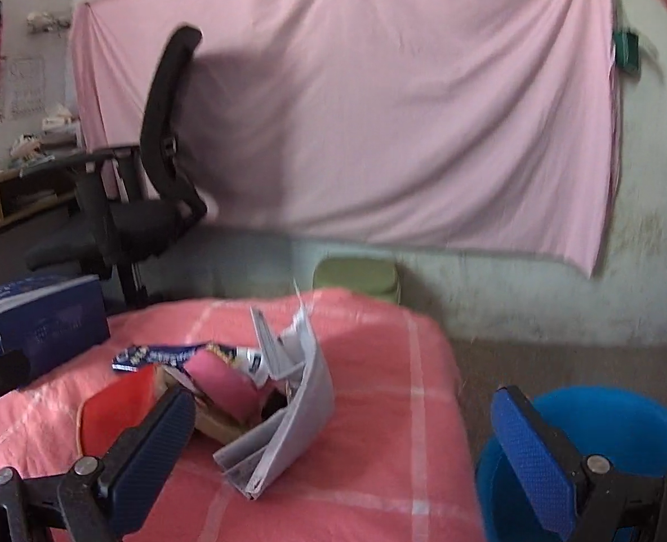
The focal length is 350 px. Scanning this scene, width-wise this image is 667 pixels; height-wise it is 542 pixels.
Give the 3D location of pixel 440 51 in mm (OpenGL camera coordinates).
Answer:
(301, 633, -813)

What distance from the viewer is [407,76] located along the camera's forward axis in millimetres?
860

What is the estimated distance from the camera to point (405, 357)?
283 mm

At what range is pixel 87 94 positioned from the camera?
96.6 cm

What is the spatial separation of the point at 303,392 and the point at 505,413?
100 millimetres

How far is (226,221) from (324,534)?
1097 mm

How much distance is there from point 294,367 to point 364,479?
0.257ft

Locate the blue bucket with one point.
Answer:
[642, 440]

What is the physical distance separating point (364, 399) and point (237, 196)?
973mm

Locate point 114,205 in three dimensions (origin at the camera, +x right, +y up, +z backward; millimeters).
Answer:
(-710, 224, -951)

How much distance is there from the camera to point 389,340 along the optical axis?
0.306 metres

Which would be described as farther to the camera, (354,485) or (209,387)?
(209,387)

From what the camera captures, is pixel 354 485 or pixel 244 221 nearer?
pixel 354 485

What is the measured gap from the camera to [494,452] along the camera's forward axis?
24.0cm

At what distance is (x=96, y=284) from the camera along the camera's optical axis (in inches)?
12.46

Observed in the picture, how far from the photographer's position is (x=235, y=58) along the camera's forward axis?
0.915m

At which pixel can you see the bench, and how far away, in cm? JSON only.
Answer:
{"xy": [345, 525], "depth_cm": 13.8}

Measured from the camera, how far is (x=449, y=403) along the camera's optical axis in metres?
0.233

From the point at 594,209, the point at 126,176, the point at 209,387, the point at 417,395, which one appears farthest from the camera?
the point at 126,176
